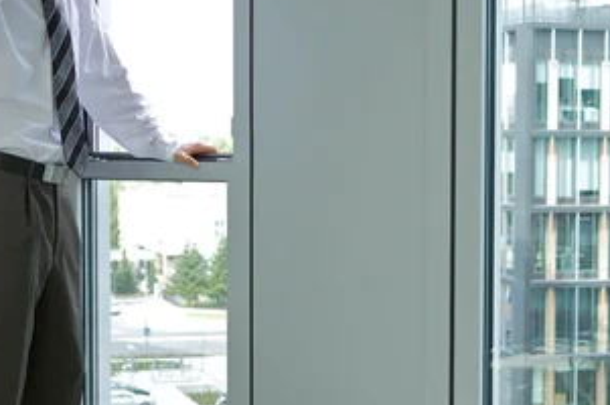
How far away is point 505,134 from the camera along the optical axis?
2858 millimetres

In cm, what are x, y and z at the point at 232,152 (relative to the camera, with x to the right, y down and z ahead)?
(-16, -11, 325)

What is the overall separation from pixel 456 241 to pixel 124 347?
0.94 m

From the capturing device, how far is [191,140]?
332 cm

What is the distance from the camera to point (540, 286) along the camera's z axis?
2.84 m

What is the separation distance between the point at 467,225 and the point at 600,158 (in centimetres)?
30

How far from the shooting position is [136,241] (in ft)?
11.2

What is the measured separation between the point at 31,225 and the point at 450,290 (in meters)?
0.88

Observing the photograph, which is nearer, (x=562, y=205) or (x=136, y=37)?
(x=562, y=205)

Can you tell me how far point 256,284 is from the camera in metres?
3.19

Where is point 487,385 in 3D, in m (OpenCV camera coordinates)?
(0.36, 0.37, 2.89)

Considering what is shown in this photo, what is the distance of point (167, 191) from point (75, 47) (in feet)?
1.24

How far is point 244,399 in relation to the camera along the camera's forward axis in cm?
322

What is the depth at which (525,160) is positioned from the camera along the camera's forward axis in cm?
284

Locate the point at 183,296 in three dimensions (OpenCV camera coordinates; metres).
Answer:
(-0.28, 0.21, 3.33)

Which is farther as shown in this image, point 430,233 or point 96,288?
point 96,288

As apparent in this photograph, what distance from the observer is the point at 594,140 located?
9.02ft

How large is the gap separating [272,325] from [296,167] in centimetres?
35

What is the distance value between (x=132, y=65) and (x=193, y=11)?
0.71 feet

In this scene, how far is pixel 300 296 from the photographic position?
3115mm
